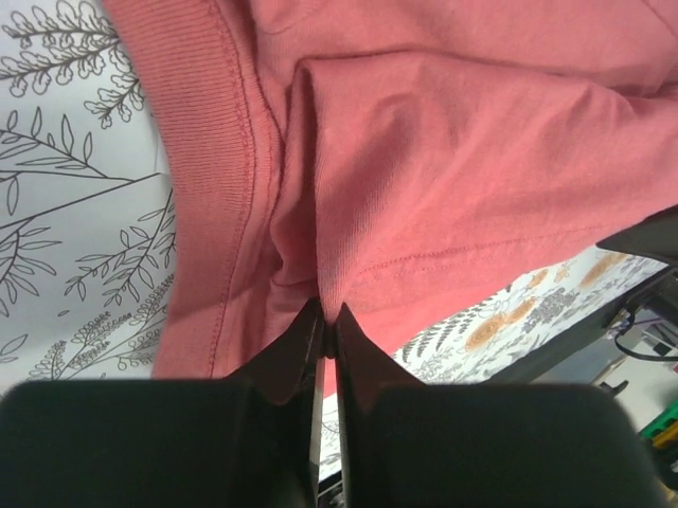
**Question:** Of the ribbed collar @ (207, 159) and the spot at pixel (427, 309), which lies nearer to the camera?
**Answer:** The ribbed collar @ (207, 159) is nearer.

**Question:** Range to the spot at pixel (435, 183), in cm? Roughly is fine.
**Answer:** Looks like 13 centimetres.

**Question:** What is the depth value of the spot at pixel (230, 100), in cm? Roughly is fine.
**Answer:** Looks like 10 centimetres.

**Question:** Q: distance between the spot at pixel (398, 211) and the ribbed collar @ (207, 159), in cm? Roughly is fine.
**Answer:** Roughly 6 centimetres.

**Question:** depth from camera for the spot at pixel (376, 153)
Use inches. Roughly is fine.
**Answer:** Somewhere near 5 inches.

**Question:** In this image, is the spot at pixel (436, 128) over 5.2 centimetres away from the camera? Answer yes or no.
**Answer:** yes

